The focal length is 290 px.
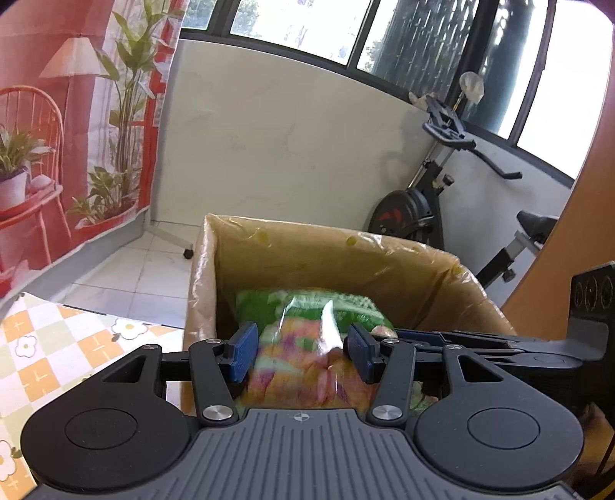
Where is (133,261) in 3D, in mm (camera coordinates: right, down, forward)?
(-783, 20, 1125)

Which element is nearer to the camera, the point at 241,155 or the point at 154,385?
the point at 154,385

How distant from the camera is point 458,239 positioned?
1258mm

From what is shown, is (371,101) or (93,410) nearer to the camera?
(93,410)

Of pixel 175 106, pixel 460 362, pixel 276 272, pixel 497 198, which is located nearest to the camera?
pixel 460 362

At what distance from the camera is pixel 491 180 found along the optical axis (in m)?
1.077

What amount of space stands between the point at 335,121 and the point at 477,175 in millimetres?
766

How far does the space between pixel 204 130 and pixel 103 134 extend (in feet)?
1.915

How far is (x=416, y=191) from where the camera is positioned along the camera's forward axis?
50.65 inches

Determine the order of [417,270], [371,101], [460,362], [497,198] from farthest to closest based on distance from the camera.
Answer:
[371,101], [497,198], [417,270], [460,362]

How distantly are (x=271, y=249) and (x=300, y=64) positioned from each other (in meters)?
1.300

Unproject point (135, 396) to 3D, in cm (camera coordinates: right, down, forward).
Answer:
(-4.5, 3.6, 5.8)

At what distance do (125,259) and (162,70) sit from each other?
83.5 centimetres

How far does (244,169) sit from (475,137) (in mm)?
1209

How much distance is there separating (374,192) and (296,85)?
2.498ft

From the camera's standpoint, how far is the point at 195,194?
1.427m

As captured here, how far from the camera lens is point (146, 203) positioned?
3.706 ft

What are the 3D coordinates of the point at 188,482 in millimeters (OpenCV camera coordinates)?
(-21, 40, 36)

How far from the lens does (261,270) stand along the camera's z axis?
266 millimetres

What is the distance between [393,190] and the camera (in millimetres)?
1637

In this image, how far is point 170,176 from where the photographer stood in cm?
133.9

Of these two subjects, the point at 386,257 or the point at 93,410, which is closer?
the point at 93,410

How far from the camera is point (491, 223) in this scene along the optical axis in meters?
1.054
